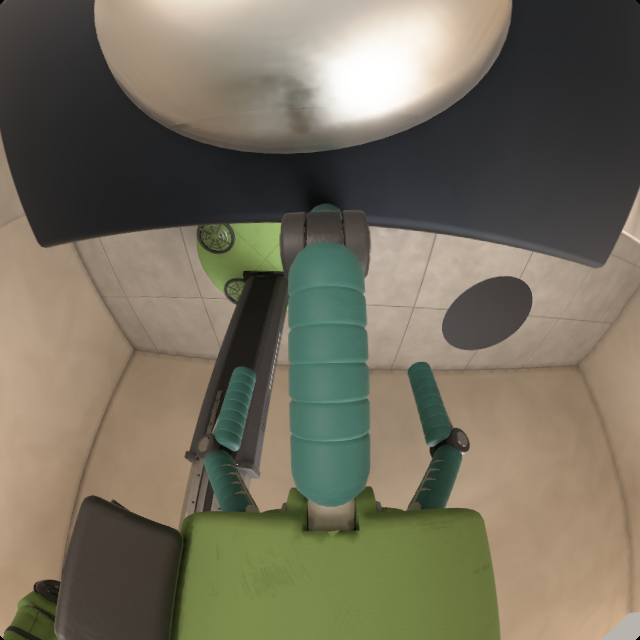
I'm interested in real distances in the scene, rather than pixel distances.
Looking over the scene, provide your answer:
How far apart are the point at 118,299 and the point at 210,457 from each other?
5.798 feet

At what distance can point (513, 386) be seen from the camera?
157.3cm

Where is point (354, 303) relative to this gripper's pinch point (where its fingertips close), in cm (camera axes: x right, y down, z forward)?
(0.0, -0.9, -9.0)

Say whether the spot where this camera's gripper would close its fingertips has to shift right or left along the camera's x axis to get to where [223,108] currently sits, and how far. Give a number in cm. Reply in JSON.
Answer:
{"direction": "left", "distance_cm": 2.5}

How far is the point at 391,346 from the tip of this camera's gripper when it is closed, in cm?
147.6

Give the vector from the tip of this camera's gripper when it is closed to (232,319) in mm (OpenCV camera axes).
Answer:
(-265, -7, 643)

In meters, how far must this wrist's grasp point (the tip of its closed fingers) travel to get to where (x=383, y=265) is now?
1.080

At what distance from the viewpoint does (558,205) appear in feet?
0.258

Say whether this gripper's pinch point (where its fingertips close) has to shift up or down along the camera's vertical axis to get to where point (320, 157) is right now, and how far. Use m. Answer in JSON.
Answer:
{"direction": "up", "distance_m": 0.061}

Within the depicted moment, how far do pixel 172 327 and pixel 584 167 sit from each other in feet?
5.904

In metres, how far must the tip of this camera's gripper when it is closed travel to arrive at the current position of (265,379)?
0.546

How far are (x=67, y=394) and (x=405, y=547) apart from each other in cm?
182.9

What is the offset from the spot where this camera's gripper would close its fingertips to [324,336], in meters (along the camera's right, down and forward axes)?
(-0.004, -0.004, -0.092)

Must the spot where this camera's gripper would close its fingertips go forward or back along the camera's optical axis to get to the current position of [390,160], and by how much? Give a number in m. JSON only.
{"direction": "back", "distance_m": 0.053}

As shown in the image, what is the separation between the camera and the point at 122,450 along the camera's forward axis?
1.207m

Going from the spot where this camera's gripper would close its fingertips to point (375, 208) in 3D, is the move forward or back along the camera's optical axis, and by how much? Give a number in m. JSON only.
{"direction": "back", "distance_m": 0.039}

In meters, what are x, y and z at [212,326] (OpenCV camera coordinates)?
(-0.627, 0.038, 1.497)

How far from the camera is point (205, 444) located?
0.110 m

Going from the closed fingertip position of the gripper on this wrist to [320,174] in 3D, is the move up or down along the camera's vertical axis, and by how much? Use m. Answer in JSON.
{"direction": "up", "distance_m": 0.057}

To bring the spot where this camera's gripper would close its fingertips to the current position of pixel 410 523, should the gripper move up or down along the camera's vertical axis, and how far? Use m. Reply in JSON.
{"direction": "down", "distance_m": 0.027}
